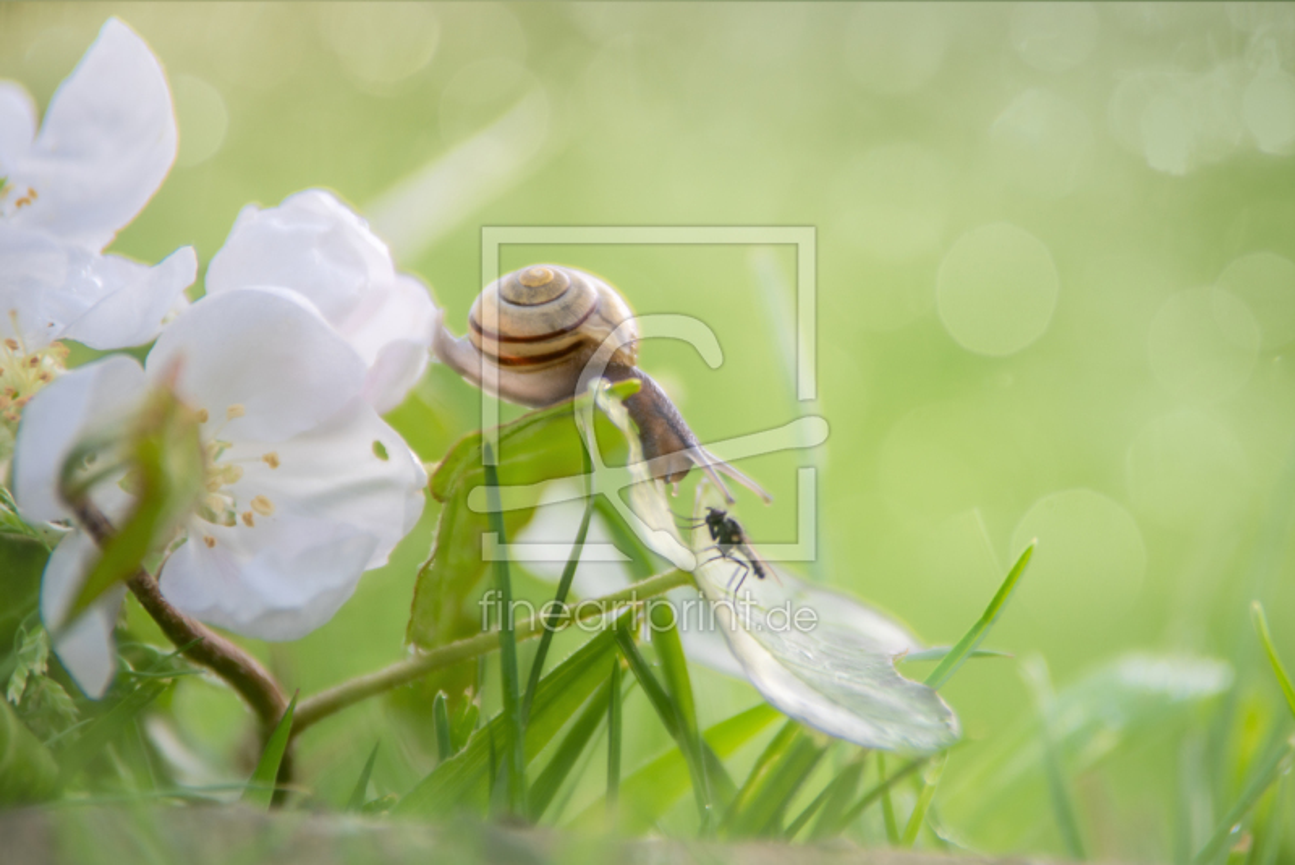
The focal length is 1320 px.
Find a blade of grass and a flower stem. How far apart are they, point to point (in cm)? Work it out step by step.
Blade of grass: at (509, 650), depth ≈ 13.6 cm
Flower stem: at (468, 651), depth ≈ 14.3 cm
Offset in the image plane ≈ 0.5 cm
Depth offset = 14.3 − 13.6 = 0.7 cm
Distance = √(offset in the image plane² + depth offset²) = √(0.5² + 0.7²) = 0.9 cm
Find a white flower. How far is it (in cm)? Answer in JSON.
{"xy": [254, 480], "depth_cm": 14.5}
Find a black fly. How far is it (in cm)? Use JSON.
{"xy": [732, 545], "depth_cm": 15.7}
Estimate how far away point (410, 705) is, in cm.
15.4
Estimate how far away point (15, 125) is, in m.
0.16
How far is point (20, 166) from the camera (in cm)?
15.4
